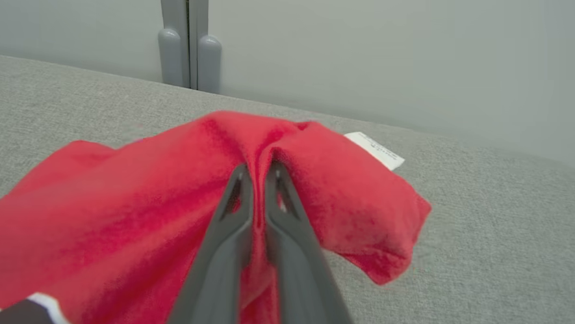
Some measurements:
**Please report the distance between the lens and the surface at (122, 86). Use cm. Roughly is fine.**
Its depth is about 26 cm.

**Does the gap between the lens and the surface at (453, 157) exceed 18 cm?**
yes

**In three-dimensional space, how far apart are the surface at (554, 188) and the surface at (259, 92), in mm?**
That's roughly 438 mm.

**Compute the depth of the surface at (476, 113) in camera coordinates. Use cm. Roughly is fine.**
Its depth is about 61 cm.

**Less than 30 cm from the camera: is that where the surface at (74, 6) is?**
no

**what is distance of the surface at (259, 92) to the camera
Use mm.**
The surface at (259, 92) sits about 602 mm away.

